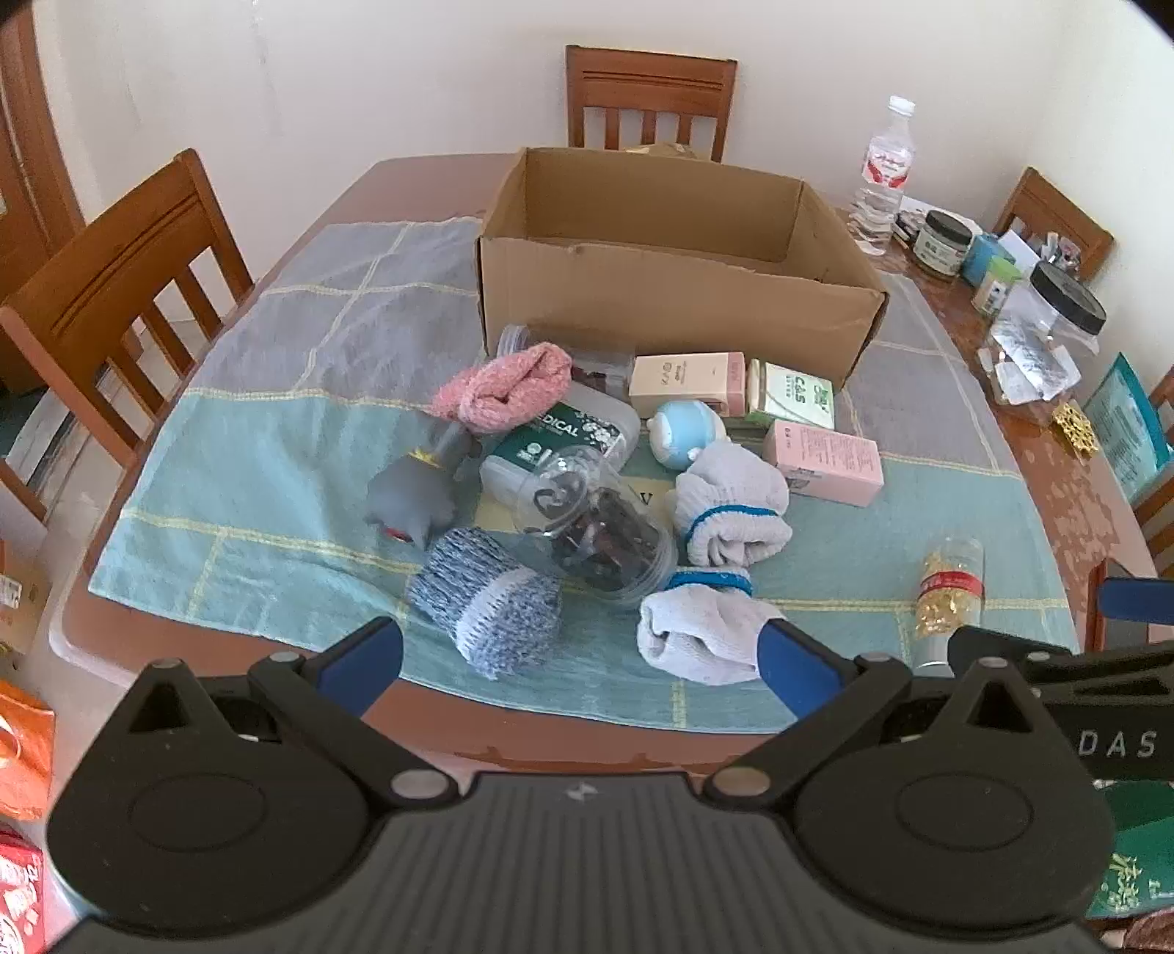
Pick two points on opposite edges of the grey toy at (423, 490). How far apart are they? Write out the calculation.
Actual size: about 6.8 cm
Edges: (383, 526), (472, 448)
Size in pixels = sqrt((472 - 383)^2 + (526 - 448)^2) = 118 px
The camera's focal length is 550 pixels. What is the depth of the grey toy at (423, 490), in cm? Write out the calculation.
Distance = focal length * actual size / size in pixels = 550 * 6.8 / 118 = 31.7 cm
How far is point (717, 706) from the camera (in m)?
0.26
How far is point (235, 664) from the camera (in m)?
0.26
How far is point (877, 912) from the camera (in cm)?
3.5
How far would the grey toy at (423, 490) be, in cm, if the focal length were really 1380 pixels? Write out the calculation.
Distance = focal length * actual size / size in pixels = 1380 * 6.8 / 118 = 79.5 cm
